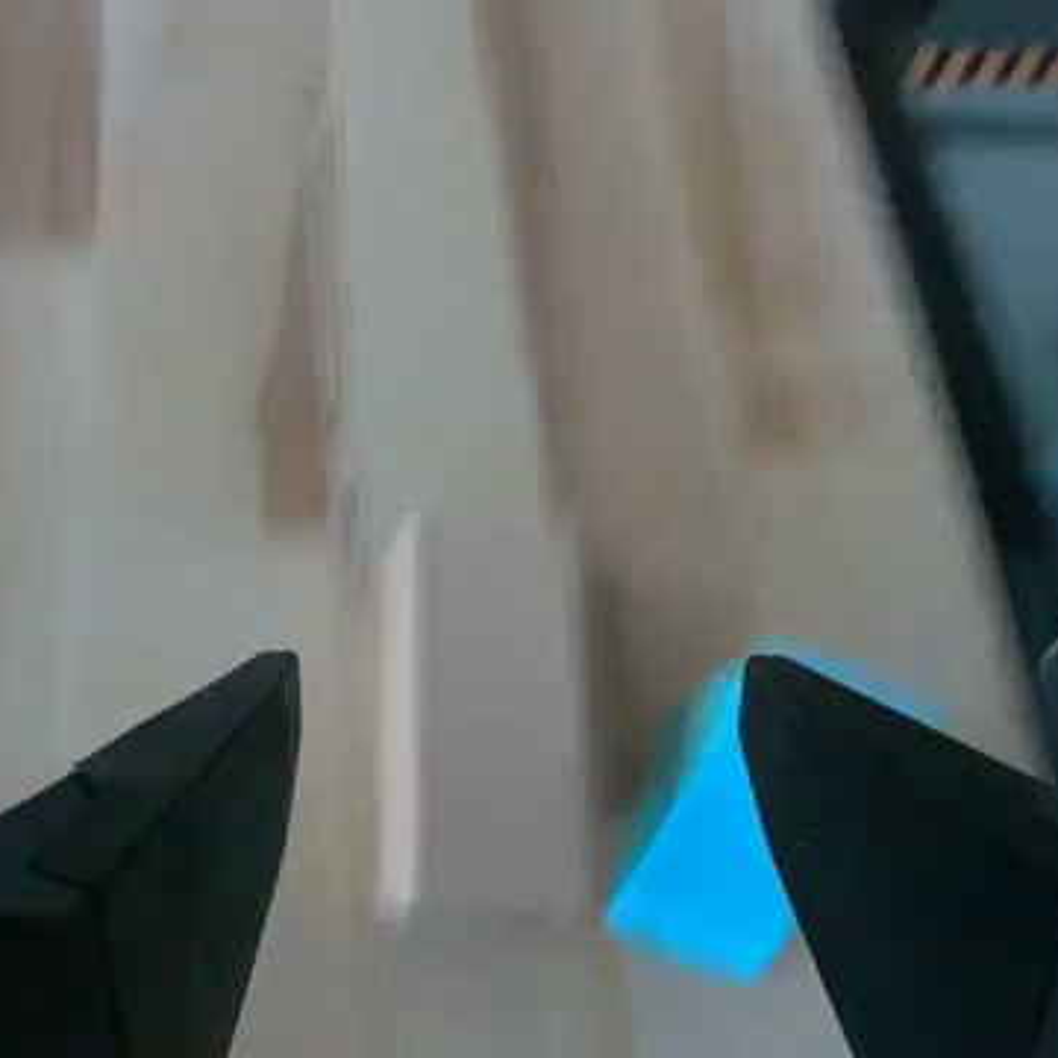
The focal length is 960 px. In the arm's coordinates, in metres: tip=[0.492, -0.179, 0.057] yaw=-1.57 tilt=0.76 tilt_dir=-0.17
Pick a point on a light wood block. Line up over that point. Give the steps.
Light wood block: at (474, 706)
Spot straight below the gripper: (481, 756)
Error right in the image ≈ -0.001 m
Error up in the image ≈ 0.007 m
Image right, in the arm's axes = (cos(yaw), sin(yaw)) = (cos(-1.57), sin(-1.57)) = (0.001, -1.000)
Image up, in the arm's axes = (-sin(yaw), cos(yaw)) = (1.000, 0.001)
Move = error right × image right + error up × image up = -0.001 × (0.001, -1.000) + 0.007 × (1.000, 0.001) = (0.007, 0.001) m
Target = tip + move = (0.492, -0.179) + (0.007, 0.001) = (0.499, -0.178) m
Length of the move = √(0.007² + 0.001²) = 0.007 m
Lined up before moving (within 0.02 m)? 0.007 < 0.02, so yes
